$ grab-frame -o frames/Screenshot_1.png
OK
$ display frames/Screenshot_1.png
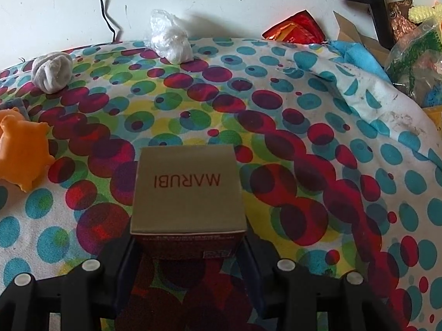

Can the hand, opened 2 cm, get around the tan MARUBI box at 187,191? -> No.
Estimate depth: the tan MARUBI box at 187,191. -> Roughly 9.4 cm.
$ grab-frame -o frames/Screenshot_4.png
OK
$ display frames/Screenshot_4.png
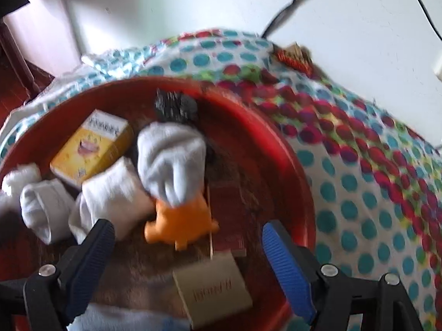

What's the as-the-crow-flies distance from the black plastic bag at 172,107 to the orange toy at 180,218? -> Roughly 12.9 cm.
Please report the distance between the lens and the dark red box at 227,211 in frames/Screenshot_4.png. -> Roughly 19.3 cm.
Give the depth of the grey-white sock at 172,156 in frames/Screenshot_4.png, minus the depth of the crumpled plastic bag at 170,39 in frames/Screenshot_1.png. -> -8.4 cm.
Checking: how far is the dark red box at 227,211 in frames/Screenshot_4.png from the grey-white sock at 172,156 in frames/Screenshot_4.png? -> Roughly 7.9 cm.
